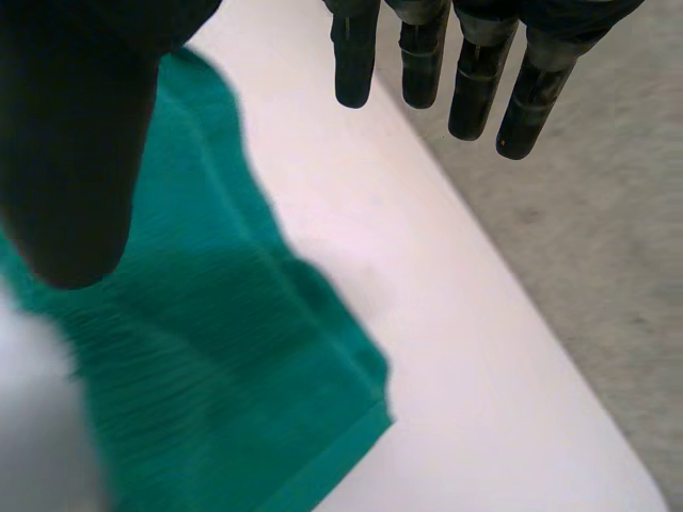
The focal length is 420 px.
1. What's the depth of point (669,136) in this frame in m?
About 0.517 m.
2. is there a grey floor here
yes
